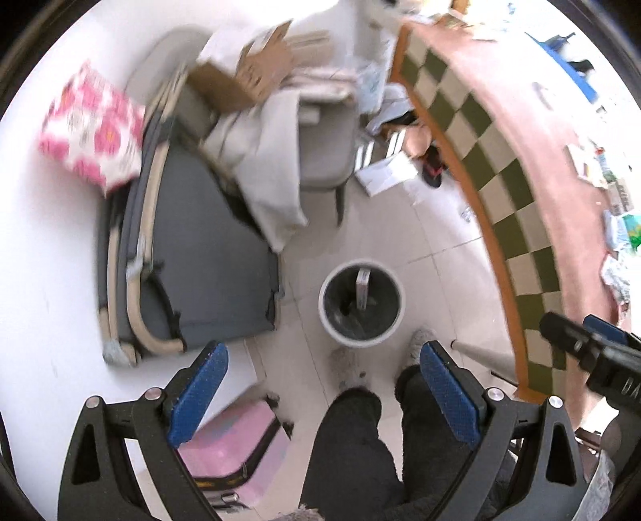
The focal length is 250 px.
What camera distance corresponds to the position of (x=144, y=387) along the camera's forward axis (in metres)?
0.317

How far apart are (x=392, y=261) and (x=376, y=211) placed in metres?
0.217

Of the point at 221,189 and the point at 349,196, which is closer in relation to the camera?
the point at 221,189

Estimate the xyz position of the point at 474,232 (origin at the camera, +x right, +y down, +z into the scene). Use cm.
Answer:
(67.9, -16.8, 93.7)

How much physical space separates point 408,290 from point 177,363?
0.814 m

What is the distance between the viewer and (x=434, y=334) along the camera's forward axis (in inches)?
33.96

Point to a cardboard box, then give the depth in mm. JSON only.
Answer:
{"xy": [248, 76], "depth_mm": 388}

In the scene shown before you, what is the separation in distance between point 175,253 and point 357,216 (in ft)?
2.473

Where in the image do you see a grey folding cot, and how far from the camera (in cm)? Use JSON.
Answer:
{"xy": [208, 257], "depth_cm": 47.1}

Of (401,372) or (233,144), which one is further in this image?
(401,372)

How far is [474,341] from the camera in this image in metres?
0.869

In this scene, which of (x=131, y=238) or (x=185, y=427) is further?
(x=131, y=238)

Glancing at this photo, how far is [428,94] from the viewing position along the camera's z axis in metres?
0.410

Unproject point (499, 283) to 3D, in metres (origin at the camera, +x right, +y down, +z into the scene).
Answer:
(0.362, 0.026, 0.408)

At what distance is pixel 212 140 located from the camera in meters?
0.494

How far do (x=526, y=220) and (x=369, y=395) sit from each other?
2.186 feet

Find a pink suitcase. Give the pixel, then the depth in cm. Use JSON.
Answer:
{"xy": [228, 453], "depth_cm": 45.0}

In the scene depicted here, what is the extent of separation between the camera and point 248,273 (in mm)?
684

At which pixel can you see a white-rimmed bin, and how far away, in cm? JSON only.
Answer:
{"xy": [361, 303], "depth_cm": 83.0}

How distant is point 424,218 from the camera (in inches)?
37.80

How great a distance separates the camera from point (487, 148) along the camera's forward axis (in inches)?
12.69

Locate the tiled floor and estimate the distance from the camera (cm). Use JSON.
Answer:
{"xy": [381, 225], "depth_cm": 96.7}

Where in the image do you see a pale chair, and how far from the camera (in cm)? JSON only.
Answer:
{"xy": [325, 152], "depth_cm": 56.8}
